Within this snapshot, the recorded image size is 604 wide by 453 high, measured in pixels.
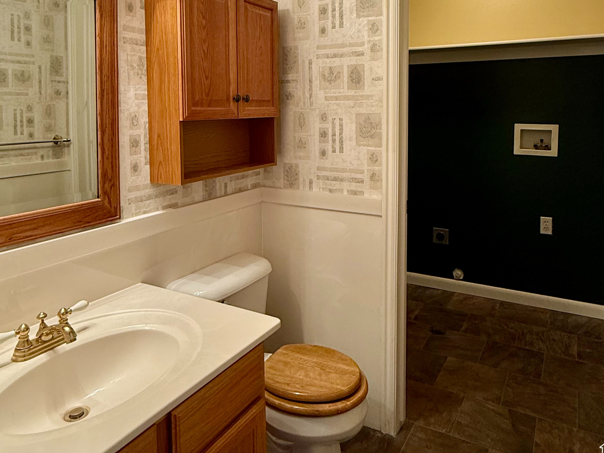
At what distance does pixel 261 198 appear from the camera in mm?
2469

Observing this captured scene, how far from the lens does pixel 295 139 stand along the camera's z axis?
2.32m

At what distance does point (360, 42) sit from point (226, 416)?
1451mm

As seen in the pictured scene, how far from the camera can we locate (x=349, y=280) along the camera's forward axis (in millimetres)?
2293

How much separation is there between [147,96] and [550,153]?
2.65 m

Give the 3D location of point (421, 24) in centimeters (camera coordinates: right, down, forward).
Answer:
(81, -138, 368)

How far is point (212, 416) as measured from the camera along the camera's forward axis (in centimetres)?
134

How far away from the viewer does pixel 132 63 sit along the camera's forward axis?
174cm

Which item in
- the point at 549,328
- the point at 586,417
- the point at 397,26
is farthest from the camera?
the point at 549,328

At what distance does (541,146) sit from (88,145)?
287 cm

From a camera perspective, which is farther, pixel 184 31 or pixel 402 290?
pixel 402 290

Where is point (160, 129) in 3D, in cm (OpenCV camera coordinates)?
(-47, -32, 180)

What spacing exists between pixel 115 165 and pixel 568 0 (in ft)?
9.48

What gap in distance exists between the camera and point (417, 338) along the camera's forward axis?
325cm

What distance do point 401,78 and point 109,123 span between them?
109 cm

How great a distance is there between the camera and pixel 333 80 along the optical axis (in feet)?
7.14

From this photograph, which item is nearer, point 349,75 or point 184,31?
point 184,31

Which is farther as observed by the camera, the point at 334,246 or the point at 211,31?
the point at 334,246

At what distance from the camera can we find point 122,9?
168 centimetres

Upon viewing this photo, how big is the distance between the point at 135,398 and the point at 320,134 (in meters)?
1.38

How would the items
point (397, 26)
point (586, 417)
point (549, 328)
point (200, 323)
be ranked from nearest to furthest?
point (200, 323)
point (397, 26)
point (586, 417)
point (549, 328)

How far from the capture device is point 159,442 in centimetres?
119

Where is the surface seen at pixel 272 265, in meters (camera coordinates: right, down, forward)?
(-0.14, 0.18, 2.51)
